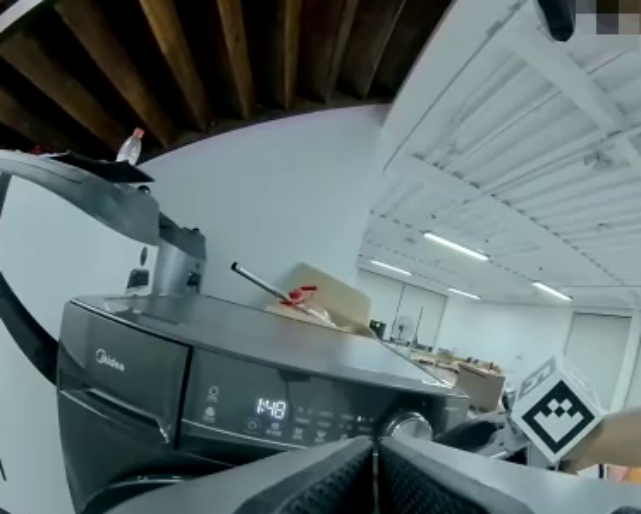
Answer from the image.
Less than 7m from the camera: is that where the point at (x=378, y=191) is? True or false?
True
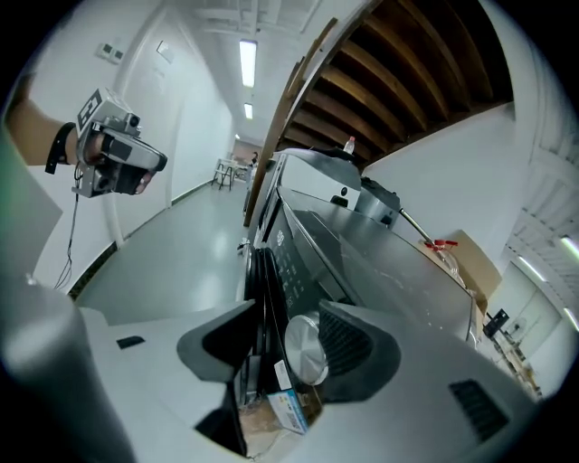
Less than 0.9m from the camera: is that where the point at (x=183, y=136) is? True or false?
False
